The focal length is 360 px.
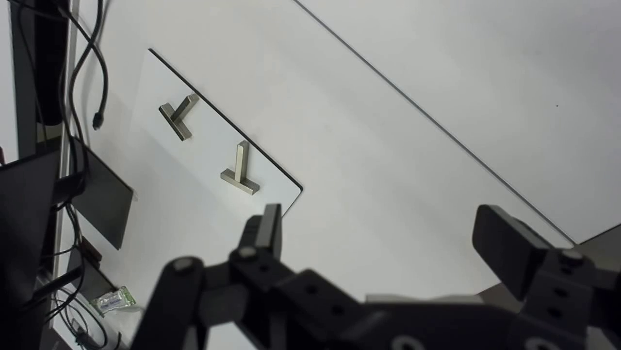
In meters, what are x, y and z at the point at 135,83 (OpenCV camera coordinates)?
(-0.287, -0.150, 0.585)

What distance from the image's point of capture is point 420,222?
0.415 metres

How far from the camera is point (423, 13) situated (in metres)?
0.322

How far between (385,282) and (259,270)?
40.8 cm

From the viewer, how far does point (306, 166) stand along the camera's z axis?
46.9cm

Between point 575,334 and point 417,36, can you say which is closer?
point 575,334

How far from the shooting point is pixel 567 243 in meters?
0.342

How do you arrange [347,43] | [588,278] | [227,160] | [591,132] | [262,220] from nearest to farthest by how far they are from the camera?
[588,278]
[262,220]
[591,132]
[347,43]
[227,160]

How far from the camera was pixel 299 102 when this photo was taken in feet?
1.419

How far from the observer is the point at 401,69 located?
0.354 meters

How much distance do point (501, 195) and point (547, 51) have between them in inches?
5.43

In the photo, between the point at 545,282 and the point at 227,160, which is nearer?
the point at 545,282

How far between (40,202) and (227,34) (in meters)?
0.420

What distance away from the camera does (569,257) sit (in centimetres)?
11.4

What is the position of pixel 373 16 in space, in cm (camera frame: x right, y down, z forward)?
(6.2, -15.4, 34.6)

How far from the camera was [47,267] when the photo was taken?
49.04 inches

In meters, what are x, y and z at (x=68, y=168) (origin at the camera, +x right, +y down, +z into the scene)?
(-0.573, -0.015, 0.846)

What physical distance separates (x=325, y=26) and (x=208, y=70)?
0.191 m

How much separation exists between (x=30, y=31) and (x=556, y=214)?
94.8 cm

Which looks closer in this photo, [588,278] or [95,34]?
[588,278]

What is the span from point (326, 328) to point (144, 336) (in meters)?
0.042

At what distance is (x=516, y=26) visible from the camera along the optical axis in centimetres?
28.7

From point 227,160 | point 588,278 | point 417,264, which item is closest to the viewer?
point 588,278
